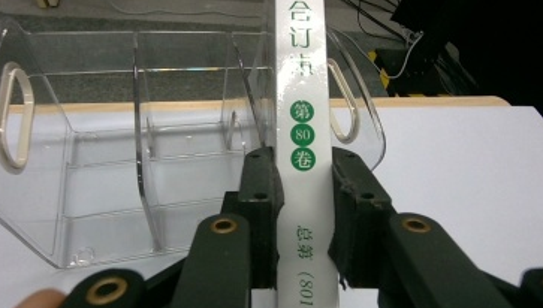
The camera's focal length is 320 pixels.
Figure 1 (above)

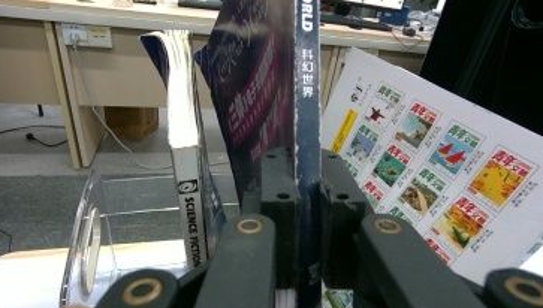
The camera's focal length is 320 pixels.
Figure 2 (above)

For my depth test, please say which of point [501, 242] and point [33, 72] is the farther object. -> The farther one is point [33, 72].
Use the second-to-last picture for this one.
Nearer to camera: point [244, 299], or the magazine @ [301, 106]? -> That would be point [244, 299].
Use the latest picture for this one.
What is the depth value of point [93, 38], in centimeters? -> About 125.6 cm from the camera.
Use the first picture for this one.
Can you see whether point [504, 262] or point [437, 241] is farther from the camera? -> It would be point [504, 262].
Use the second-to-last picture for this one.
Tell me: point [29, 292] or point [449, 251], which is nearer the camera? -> Point [449, 251].
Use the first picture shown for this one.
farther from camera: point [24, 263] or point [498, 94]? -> My answer is point [498, 94].
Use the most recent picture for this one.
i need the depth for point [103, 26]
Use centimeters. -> I'd estimate 124.1 cm.
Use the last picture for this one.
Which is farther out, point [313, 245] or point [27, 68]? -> Looks like point [27, 68].
